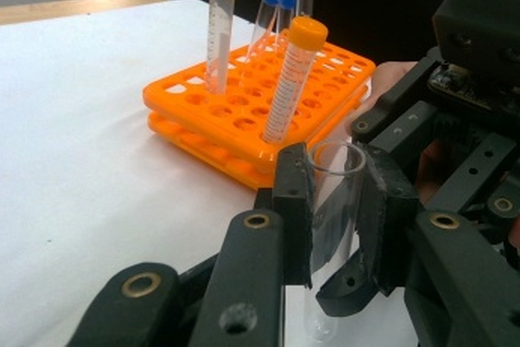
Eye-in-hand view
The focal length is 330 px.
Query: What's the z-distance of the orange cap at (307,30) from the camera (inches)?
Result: approximately 6.8 in
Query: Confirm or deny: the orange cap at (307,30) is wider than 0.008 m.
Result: yes
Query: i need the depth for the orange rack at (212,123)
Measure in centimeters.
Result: approximately 22.7 cm
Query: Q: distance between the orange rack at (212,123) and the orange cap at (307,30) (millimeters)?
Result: approximately 94 mm
